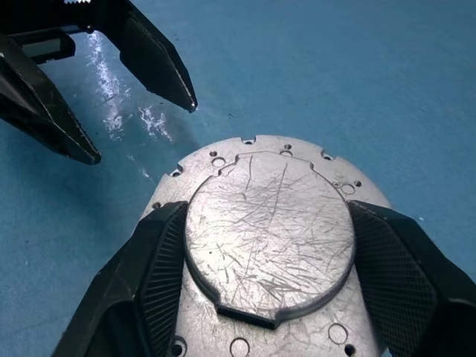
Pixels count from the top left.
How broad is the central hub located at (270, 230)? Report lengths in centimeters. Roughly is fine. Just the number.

6

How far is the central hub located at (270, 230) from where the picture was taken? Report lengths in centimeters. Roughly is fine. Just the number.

9

